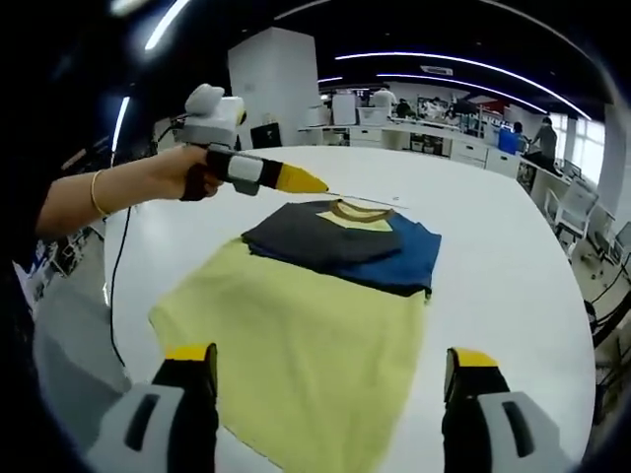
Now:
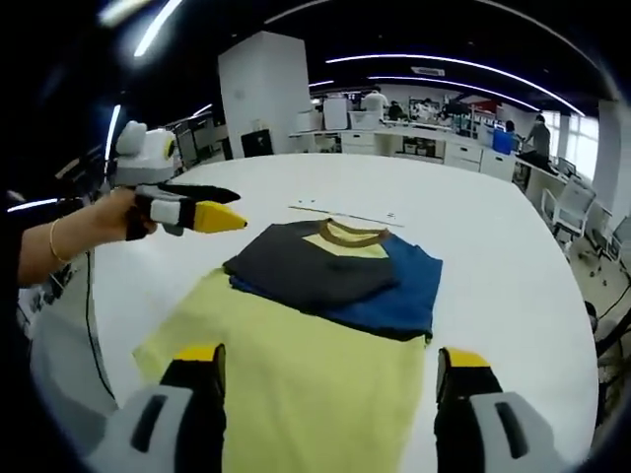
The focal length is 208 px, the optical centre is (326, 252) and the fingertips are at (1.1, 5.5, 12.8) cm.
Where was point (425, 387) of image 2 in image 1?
[425, 338]
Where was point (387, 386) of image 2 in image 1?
[392, 333]
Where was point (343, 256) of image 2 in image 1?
[352, 228]
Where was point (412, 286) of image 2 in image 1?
[414, 253]
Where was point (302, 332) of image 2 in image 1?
[316, 287]
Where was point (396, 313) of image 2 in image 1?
[400, 273]
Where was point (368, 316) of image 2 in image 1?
[374, 275]
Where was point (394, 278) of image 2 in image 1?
[398, 246]
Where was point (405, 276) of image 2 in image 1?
[408, 245]
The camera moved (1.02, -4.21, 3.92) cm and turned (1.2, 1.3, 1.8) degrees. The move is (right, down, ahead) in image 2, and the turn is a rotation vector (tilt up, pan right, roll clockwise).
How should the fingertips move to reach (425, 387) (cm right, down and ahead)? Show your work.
Same point in image 1: (425, 338)
Lens distortion: too large to triangulate
Depth ≈ 15.9 cm
Right of the camera ≈ 9.9 cm
Down from the camera ≈ 13.6 cm
From the fingertips = (right, down, depth) - fingertips = (9.9, 13.6, 15.9) - (1.1, 5.5, 12.8) = (8.8, 8.1, 3.1) cm
Would the fingertips close on that exact spot? no
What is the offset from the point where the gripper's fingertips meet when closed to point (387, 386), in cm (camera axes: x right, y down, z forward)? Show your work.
Same point in image 1: (392, 333)
Lens distortion: too large to triangulate
Depth ≈ 16.8 cm
Right of the camera ≈ 6.1 cm
Down from the camera ≈ 13.3 cm
From the fingertips = (right, down, depth) - fingertips = (6.1, 13.3, 16.8) - (1.1, 5.5, 12.8) = (5.0, 7.8, 4.0) cm
Would the fingertips close on that exact spot? no
